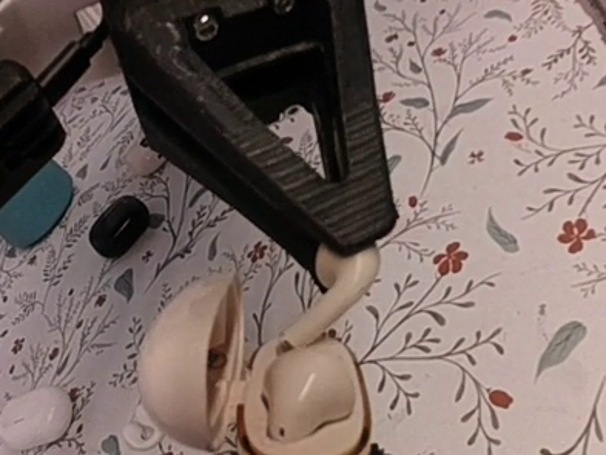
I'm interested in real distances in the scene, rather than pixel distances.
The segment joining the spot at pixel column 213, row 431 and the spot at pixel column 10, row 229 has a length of 48 cm.
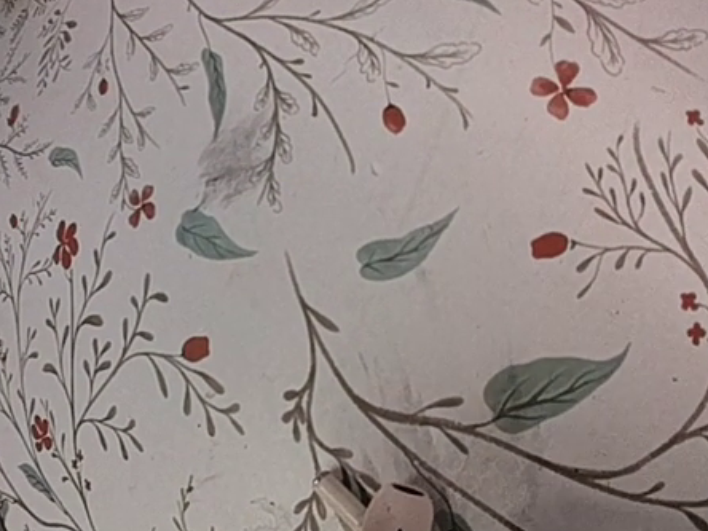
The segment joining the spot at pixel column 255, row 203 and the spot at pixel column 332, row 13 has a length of 6 cm.
